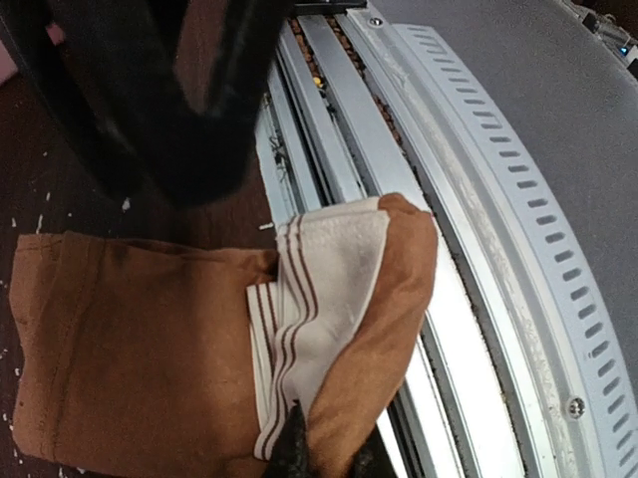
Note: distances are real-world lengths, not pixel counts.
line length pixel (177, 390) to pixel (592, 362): 7.4 inches.
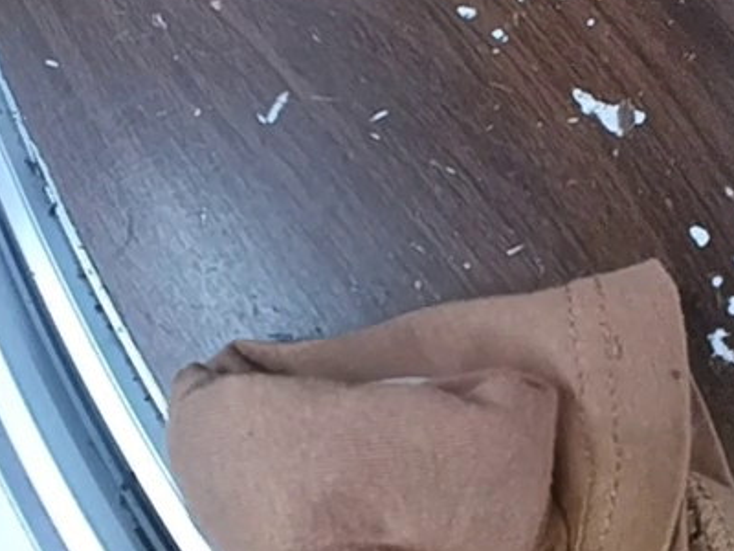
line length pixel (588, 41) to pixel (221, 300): 3.5 inches.
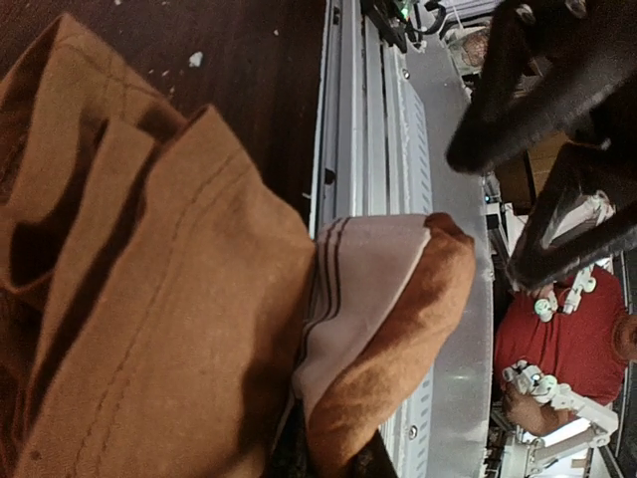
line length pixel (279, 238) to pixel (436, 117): 13.0 inches.
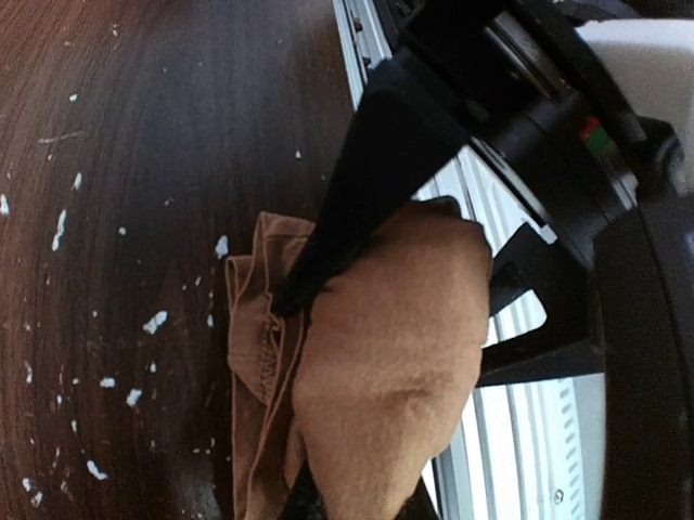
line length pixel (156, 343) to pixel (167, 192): 1.9 inches.
